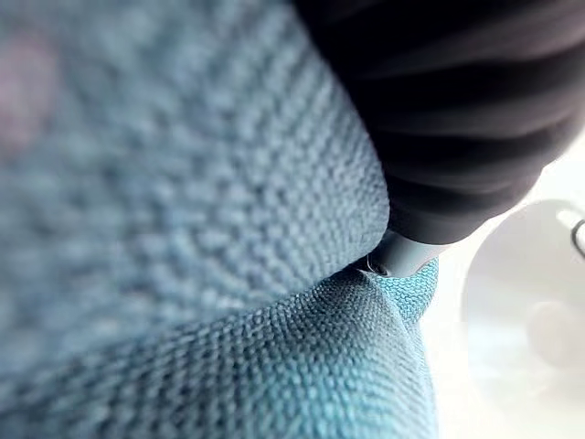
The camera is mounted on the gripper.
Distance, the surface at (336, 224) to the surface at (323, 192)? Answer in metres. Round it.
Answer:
0.01
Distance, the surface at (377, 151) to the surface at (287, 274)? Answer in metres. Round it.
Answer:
0.04
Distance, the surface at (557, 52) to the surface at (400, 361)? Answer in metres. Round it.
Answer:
0.07
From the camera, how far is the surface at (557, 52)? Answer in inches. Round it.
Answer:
2
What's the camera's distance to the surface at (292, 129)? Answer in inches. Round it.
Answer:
2
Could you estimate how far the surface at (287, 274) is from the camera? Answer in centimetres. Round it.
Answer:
7
